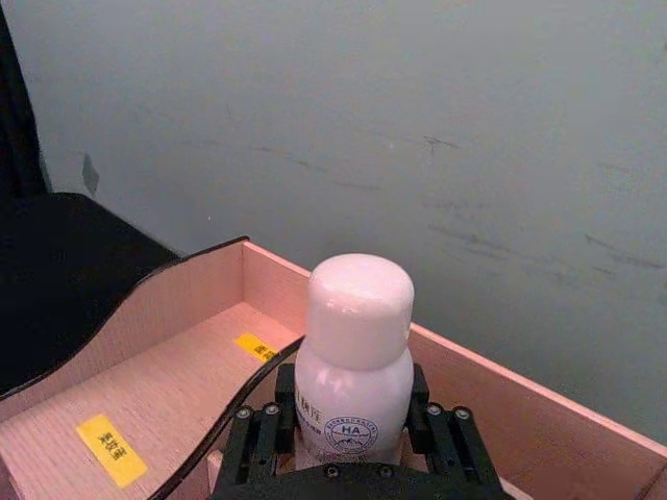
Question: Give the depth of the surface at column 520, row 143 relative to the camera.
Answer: 244 mm from the camera.

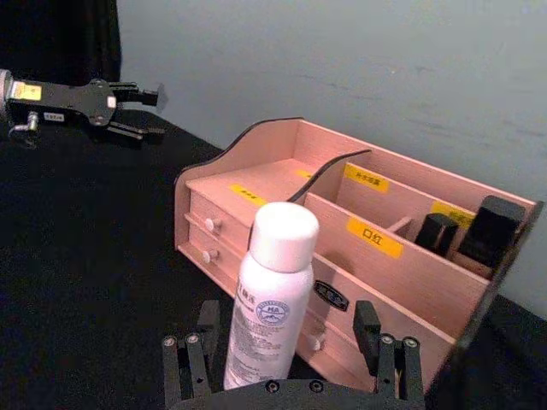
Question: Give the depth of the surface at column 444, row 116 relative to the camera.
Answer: 397 mm from the camera.

